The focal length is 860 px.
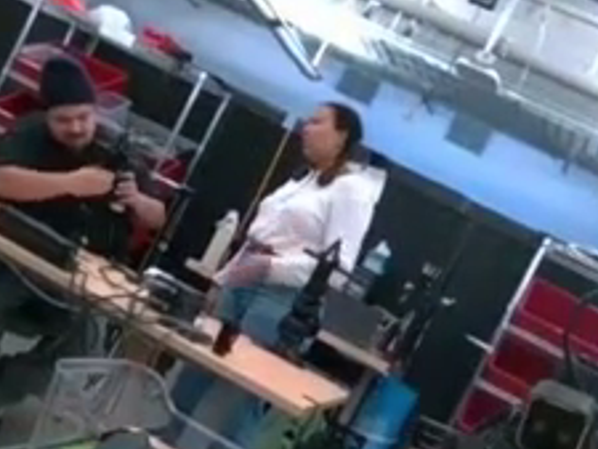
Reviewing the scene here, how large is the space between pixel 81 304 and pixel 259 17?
3.307 m

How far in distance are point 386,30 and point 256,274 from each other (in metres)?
2.427

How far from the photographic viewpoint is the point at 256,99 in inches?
198.05

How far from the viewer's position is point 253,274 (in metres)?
3.200

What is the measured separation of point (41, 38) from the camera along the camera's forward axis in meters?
4.160

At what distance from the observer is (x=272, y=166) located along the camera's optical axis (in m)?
4.741

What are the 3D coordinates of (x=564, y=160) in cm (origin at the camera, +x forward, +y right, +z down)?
(495.9, 150.8, -35.2)

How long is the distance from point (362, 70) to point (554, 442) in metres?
4.830

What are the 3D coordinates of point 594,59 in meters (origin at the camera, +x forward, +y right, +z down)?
(4.613, 1.539, -0.848)

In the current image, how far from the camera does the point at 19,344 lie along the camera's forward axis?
3.372 meters

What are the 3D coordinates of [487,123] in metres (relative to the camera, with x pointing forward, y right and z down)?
(5.118, 1.098, -0.576)

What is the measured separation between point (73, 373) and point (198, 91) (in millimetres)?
4325

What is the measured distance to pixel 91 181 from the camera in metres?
2.689

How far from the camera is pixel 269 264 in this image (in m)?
3.164

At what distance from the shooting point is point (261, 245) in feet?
10.485

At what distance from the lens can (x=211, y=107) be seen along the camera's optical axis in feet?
16.005

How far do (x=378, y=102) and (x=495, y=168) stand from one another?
0.805m

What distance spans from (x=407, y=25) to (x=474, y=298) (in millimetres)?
1636
